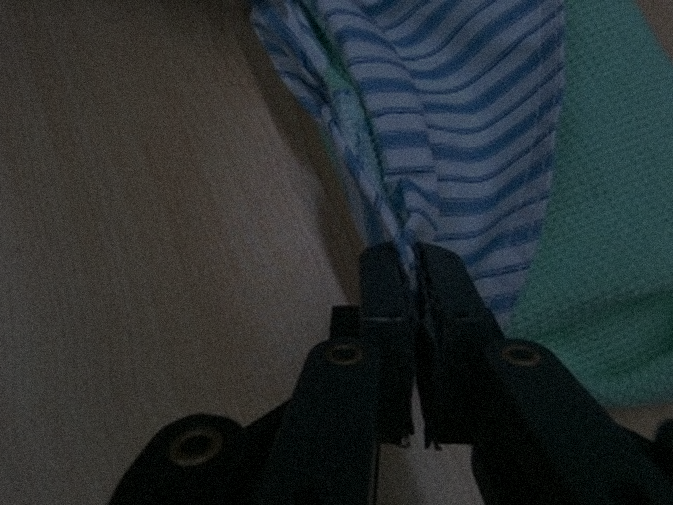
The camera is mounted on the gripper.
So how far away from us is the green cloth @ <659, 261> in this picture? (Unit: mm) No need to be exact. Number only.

124

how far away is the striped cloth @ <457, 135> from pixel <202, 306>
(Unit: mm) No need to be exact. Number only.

87

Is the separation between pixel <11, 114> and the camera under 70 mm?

no

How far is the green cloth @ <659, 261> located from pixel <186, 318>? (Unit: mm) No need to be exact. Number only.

132

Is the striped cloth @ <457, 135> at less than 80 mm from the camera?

no

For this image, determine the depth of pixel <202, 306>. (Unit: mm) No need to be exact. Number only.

124

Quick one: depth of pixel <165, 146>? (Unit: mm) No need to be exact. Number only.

142

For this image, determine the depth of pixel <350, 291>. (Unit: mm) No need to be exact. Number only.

127

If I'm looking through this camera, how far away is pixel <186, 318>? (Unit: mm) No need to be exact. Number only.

122

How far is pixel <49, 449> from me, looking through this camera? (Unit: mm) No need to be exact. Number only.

109

